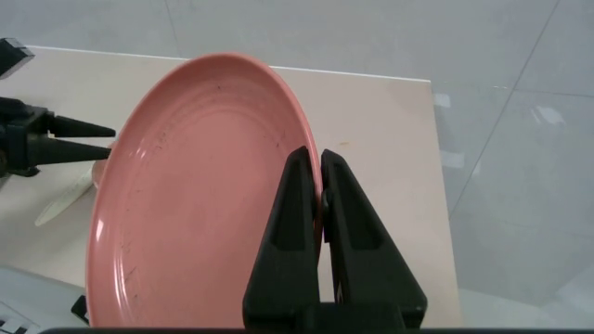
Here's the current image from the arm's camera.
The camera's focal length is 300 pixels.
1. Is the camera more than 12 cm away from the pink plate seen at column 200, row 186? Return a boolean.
true
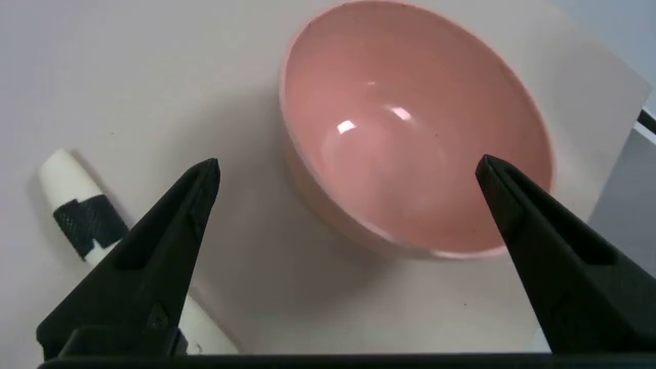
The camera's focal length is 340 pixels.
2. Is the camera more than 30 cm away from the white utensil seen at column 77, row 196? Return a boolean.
false
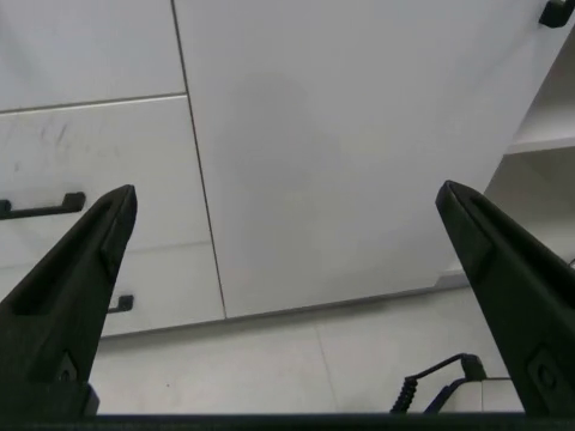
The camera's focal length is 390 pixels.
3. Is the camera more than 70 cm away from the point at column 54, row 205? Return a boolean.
false
